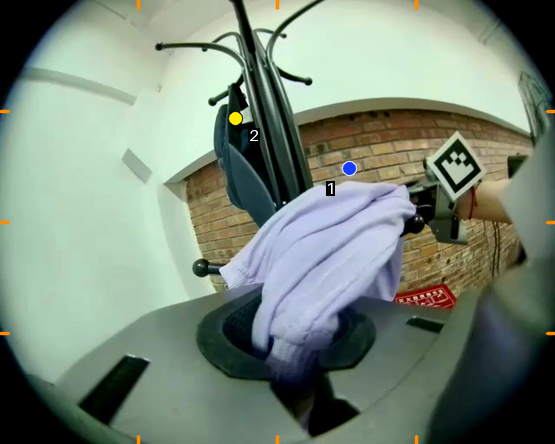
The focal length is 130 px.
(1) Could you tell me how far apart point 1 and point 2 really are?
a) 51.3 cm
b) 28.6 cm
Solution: a
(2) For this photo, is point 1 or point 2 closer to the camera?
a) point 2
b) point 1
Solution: a
